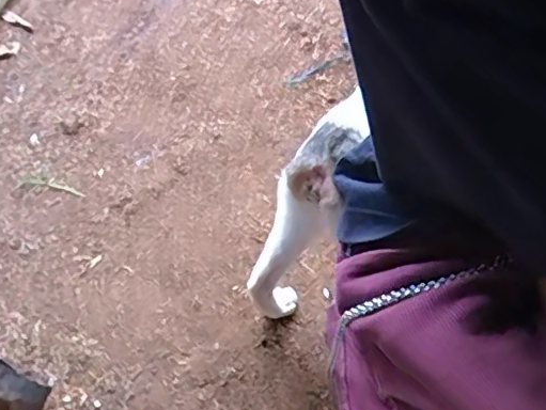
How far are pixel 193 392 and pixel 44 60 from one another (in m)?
0.580

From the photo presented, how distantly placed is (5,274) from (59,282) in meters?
0.069

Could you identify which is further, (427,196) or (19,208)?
(19,208)

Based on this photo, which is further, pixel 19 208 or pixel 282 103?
pixel 282 103

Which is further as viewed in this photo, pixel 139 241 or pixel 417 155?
pixel 139 241

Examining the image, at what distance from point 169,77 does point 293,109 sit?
19.4cm

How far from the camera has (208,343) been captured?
28.07 inches

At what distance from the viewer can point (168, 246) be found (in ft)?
2.566

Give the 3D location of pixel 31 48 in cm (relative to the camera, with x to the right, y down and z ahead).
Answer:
(-37.2, -24.2, 98.6)

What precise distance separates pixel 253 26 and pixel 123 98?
0.236 metres

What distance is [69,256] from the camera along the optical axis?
78.6cm

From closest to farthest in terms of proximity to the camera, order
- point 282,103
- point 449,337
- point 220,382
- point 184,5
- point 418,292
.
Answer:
point 449,337 → point 418,292 → point 220,382 → point 282,103 → point 184,5

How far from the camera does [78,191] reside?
0.832 metres

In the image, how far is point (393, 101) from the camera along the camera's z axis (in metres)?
0.315

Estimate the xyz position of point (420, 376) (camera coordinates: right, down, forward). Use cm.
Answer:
(7.8, 9.1, 32.2)

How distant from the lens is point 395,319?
0.335 metres

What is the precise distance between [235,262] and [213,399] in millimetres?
169

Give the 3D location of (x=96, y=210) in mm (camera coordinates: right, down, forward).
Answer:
(-228, 8, 819)

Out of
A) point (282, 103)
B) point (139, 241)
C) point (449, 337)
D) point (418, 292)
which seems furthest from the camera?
point (282, 103)

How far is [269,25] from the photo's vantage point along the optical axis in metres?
0.988

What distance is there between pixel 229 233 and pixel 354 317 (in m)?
0.436

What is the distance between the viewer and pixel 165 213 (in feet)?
2.653

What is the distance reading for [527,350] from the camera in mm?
315
